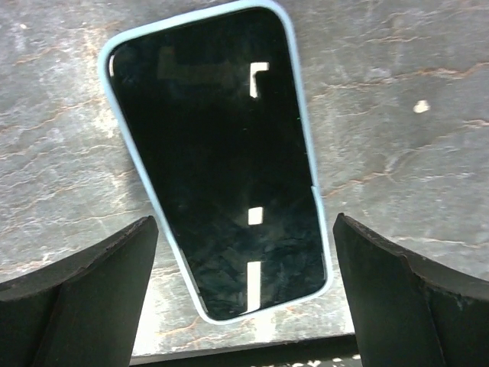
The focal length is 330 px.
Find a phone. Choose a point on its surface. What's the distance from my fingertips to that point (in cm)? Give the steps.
Where the fingertips would meet: at (245, 225), depth: about 14.9 cm
Phone: at (200, 70), depth: about 13.4 cm
Forward = object depth - fingertip depth = 13.4 - 14.9 = -1.5 cm
Right of the fingertips: about -1.8 cm
Down from the fingertips: about -6.5 cm
Distance = sqrt(forward^2 + right^2 + down^2) = sqrt((-1.5)^2 + (-1.8)^2 + (-6.5)^2) = 6.9 cm
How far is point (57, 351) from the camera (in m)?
0.072
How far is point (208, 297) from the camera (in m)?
0.185
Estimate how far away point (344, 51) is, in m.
0.144
